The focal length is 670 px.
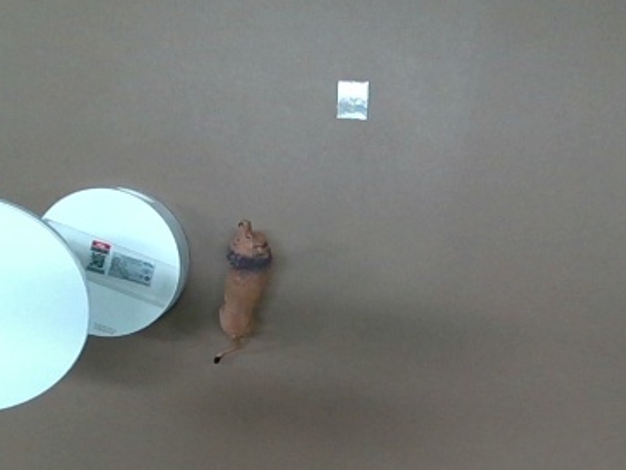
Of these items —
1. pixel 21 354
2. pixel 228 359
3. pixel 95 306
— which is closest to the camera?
pixel 21 354

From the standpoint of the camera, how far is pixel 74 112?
0.550m

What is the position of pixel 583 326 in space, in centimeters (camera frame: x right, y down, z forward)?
(23.4, 7.9, 55.8)

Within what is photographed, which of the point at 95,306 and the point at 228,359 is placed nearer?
the point at 95,306

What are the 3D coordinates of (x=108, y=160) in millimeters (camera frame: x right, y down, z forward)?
(-165, -60, 553)

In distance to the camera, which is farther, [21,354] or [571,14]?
[571,14]

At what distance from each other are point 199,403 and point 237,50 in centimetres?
29.6

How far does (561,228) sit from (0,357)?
1.407 feet

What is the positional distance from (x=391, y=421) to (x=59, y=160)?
1.161 ft

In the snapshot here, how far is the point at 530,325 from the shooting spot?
55.9cm

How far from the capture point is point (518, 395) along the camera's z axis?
0.565 m

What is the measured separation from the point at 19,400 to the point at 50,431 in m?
0.242

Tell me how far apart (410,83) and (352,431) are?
0.298 metres

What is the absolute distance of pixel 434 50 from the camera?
540 mm

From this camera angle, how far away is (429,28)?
538 millimetres

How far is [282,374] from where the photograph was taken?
567mm

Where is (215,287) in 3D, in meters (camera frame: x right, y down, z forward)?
(-0.082, 0.045, 0.561)

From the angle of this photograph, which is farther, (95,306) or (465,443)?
(465,443)

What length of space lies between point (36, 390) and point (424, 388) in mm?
325

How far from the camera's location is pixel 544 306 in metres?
0.557

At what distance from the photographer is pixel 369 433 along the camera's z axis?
0.570 metres

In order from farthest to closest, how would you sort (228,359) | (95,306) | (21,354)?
(228,359)
(95,306)
(21,354)

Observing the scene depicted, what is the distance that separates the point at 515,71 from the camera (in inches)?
21.27
